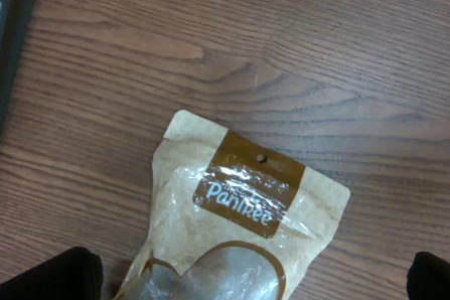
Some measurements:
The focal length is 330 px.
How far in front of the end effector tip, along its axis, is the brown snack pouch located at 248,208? Close to 13.5 centimeters.
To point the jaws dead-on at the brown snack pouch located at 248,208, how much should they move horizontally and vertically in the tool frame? Move the gripper 0.2 centimeters left and 7.8 centimeters down.
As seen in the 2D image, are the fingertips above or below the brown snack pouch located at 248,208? In the 2D image, the fingertips are below the brown snack pouch located at 248,208.
